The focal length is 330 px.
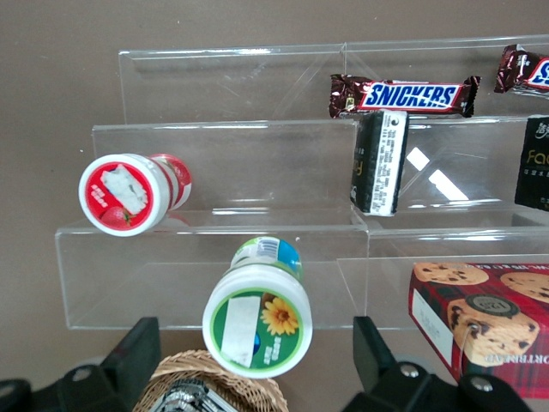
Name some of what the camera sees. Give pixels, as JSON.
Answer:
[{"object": "clear plastic shelf", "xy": [214, 249]}]

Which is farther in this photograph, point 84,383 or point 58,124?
point 58,124

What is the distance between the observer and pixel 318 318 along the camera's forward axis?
25.1 cm

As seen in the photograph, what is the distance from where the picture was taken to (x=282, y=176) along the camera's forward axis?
376mm

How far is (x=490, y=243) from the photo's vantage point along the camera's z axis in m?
0.237

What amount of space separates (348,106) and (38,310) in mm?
449

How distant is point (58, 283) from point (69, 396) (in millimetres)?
392

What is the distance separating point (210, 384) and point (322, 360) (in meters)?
0.141

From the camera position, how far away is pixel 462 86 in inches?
12.31

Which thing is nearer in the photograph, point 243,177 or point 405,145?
point 405,145

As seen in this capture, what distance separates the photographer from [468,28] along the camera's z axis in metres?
0.349

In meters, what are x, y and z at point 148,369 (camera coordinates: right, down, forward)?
(-0.050, 0.063, 0.127)

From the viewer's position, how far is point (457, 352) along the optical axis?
16.9 centimetres

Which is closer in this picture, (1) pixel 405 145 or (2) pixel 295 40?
(1) pixel 405 145

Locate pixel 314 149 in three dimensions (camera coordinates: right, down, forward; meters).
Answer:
(0.040, -0.063, 0.367)

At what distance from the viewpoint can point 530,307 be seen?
17.1 cm

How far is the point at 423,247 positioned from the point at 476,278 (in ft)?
0.132

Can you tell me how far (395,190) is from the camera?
23.8cm
